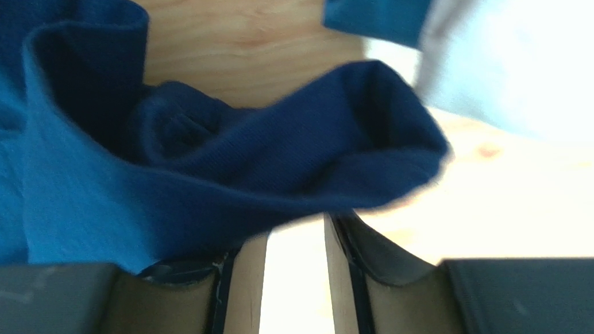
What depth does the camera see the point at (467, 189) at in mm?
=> 155 mm
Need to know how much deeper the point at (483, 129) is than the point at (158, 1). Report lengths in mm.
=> 26 mm
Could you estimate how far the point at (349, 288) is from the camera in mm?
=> 70 mm
